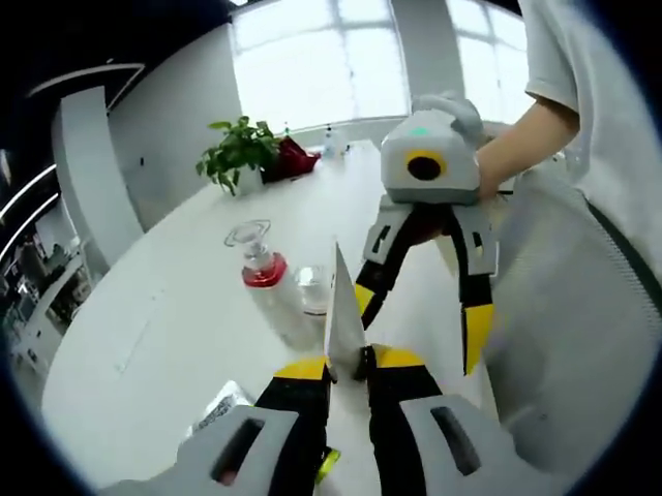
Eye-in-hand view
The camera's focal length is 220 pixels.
- farther item, the potted plant at (238,155) vs the red collar at (267,277): the potted plant
- the potted plant at (238,155) / the surface at (319,115) distance: 167.6 cm
- depth of the surface at (319,115): 201.7 cm
